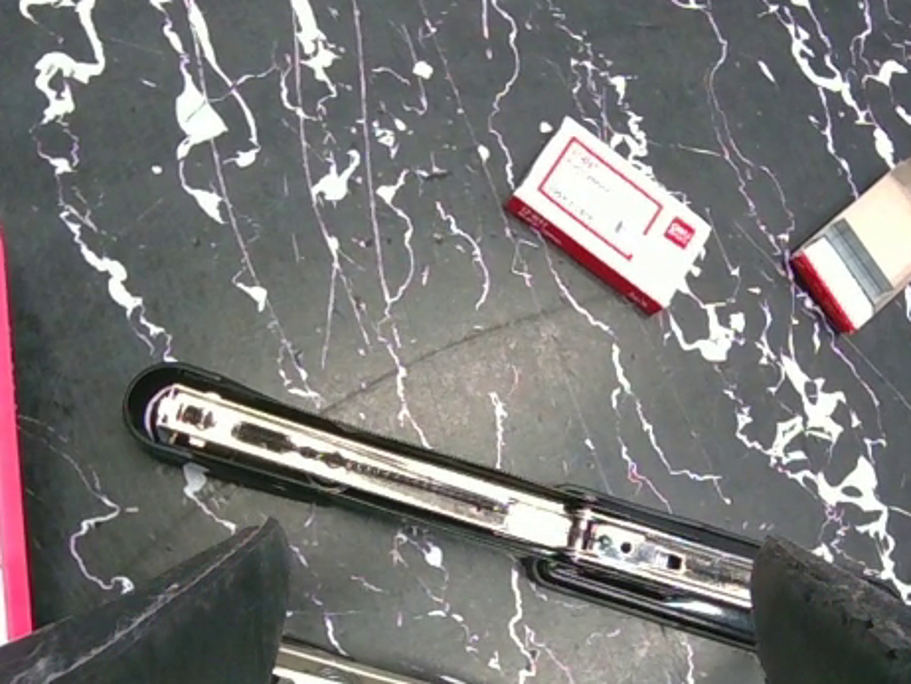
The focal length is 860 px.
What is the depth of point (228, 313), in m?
0.279
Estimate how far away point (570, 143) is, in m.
0.307
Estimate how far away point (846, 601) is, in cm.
10.7
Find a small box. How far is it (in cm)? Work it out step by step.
Pixel: (591, 200)
Endpoints: (535, 161), (686, 273)
Apparent span = √((686 - 535)² + (273 - 161)²) = 188 px
True span ≈ 6.8 cm
Depth = focal length × true span / apparent span = 860 × 6.8 / 188 = 31.1 cm
